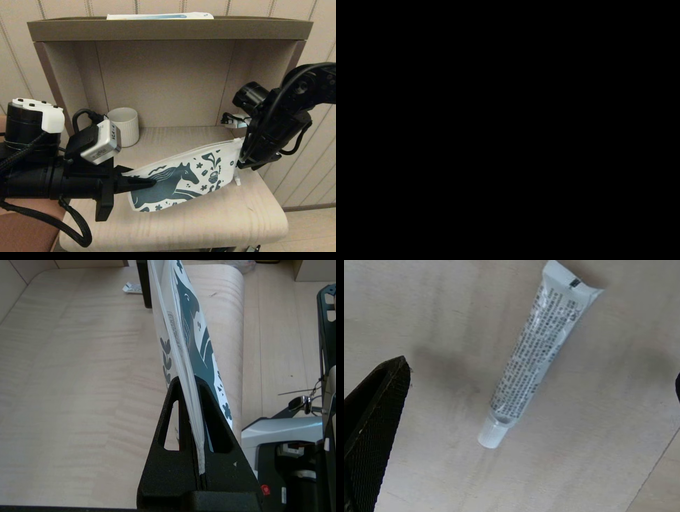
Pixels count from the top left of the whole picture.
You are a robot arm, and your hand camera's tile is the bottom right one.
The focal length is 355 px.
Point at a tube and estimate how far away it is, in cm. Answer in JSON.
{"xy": [540, 351], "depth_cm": 11.9}
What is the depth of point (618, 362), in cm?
12.3
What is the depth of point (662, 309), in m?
0.11
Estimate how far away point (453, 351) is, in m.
0.12
